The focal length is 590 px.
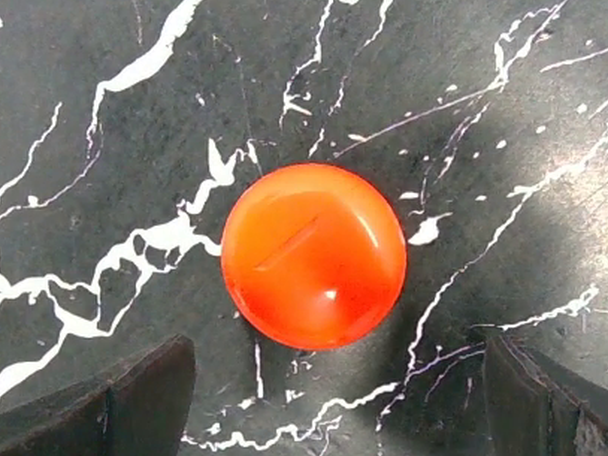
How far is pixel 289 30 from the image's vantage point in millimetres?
166

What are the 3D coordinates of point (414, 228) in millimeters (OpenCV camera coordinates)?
(31, 0, 161)

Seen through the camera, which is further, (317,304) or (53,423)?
(317,304)

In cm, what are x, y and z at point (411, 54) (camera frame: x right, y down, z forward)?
(2.9, -4.5, 15.7)

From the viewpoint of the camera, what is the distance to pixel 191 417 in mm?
188

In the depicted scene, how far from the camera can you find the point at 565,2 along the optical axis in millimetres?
144

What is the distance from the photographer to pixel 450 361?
6.37 inches

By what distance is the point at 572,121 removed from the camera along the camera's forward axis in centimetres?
14.6

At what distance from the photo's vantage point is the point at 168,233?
7.21 inches

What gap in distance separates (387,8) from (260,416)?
4.86 inches

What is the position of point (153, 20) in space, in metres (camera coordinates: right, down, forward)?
(-0.042, -0.058, 0.177)

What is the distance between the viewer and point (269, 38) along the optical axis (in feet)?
0.550

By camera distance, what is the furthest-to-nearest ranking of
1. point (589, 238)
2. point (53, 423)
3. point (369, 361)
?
point (369, 361) → point (589, 238) → point (53, 423)

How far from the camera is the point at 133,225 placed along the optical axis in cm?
18.6

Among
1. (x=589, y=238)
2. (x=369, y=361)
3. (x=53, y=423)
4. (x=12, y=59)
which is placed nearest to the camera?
(x=53, y=423)

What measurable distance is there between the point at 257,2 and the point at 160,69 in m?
0.034

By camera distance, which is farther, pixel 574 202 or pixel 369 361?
pixel 369 361

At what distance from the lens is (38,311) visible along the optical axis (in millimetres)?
200

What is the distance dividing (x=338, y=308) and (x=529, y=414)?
0.188ft

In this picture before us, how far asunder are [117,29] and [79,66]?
0.054 feet

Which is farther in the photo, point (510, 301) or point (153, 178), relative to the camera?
point (153, 178)

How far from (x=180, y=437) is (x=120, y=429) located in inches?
1.48

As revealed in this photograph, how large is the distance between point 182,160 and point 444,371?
9.8cm
